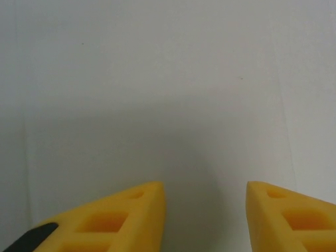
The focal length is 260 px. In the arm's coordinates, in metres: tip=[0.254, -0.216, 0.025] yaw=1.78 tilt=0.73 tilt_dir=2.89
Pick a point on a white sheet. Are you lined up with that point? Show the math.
White sheet: pixel (193, 69)
Spot straight below the gripper: (196, 191)
Gap right in the image: about -0.002 m
Gap up in the image: about 0.048 m
Image right, in the arm's axes = (cos(yaw), sin(yaw)) = (cos(1.78), sin(1.78)) = (-0.208, 0.978)
Image up, in the arm's axes = (-sin(yaw), cos(yaw)) = (-0.978, -0.208)
Move = gap right * image right + gap up * image up = -0.002 * (-0.208, 0.978) + 0.048 * (-0.978, -0.208) = (-0.047, -0.012) m
Goal = tip + move = (0.254, -0.216) + (-0.047, -0.012) = (0.207, -0.228) m
Length of the move = sqrt((-0.047)^2 + (-0.012)^2) = 0.049 m
Lined up (within 0.02 m)? 0.049 >= 0.02, so no
